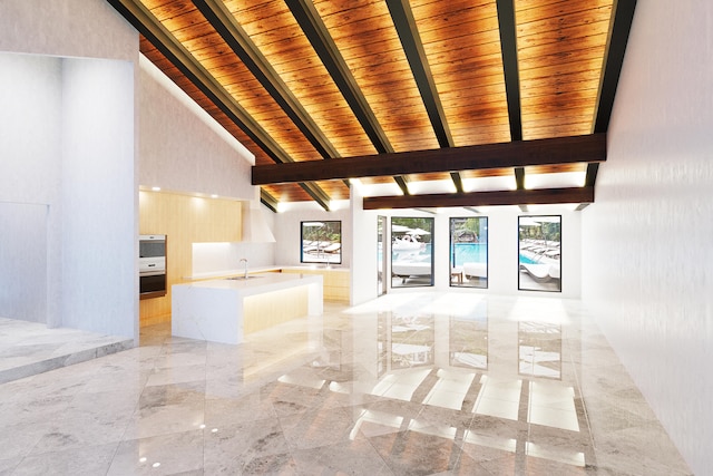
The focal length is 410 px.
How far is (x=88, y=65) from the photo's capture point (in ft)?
18.8

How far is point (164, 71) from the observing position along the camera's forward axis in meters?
6.13

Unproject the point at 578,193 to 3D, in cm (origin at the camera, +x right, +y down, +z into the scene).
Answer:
(427, -86, 783)

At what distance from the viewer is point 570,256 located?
10820 mm

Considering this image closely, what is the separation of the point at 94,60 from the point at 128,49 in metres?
0.84

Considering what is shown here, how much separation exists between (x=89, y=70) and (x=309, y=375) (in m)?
5.18

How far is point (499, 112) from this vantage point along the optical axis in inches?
224

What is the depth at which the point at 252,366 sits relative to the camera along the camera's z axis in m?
4.69

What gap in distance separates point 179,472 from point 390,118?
17.1 feet

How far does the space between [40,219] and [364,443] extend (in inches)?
242

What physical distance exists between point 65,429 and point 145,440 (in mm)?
728

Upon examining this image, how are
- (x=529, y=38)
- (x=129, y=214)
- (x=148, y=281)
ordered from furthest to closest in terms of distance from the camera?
1. (x=148, y=281)
2. (x=129, y=214)
3. (x=529, y=38)

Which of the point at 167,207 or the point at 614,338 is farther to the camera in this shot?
the point at 167,207

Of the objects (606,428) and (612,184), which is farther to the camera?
(612,184)

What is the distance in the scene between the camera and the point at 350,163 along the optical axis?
22.4 feet

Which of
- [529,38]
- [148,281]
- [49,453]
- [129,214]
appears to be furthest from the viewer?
[148,281]

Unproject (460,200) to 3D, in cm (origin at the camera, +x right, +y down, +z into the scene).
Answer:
(219, -80, 859)

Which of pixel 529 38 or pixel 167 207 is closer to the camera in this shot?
pixel 529 38

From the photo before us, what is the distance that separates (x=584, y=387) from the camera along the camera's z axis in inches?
161

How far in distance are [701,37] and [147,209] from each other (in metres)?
6.93

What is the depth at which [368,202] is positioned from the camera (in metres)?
9.47

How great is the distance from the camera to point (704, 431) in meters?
2.39

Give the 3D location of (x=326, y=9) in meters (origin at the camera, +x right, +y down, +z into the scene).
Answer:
(-0.33, -2.53, 4.51)
